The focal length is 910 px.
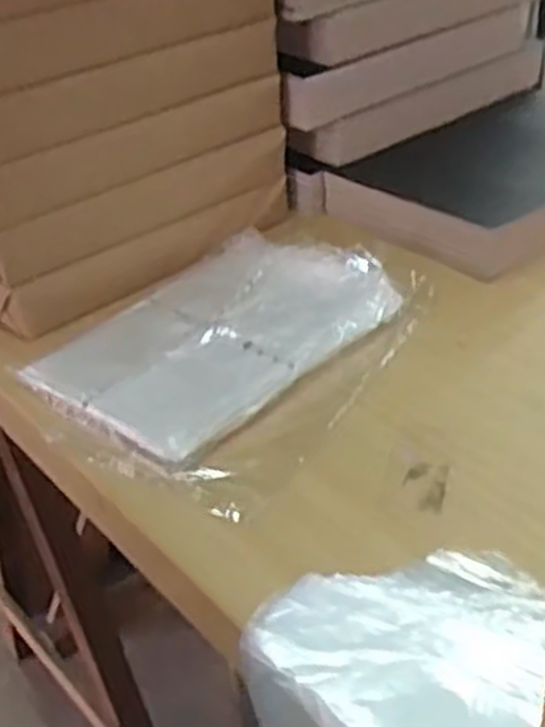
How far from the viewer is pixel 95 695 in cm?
144.9

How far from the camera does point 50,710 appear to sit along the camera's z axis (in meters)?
1.730

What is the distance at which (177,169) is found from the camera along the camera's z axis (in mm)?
1073

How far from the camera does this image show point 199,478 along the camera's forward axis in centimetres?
76.1

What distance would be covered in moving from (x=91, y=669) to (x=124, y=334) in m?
0.740

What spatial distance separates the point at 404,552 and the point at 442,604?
82mm

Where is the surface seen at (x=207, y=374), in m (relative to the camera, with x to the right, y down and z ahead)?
(-0.063, 0.010, 0.876)

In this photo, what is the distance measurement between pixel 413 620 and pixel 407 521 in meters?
0.119

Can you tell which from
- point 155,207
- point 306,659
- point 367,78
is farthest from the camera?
point 367,78

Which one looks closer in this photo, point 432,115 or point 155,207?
point 155,207

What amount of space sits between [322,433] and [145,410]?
16.5cm

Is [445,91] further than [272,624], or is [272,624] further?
[445,91]

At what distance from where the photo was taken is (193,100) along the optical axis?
1059 millimetres

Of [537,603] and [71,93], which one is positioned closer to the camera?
[537,603]

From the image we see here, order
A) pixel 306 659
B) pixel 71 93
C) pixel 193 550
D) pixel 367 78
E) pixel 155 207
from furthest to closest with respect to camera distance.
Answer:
pixel 367 78 → pixel 155 207 → pixel 71 93 → pixel 193 550 → pixel 306 659

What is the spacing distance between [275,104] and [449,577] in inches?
26.84

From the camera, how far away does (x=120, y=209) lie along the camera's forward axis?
103.7cm

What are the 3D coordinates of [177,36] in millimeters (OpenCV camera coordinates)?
(-107, -366, 1019)

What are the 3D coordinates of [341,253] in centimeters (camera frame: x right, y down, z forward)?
(7.6, -12.2, 102.3)

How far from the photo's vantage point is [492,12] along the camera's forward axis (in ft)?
4.261

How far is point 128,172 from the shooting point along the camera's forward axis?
1.025 metres

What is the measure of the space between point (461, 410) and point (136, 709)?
0.859 meters

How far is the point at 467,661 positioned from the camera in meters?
0.566
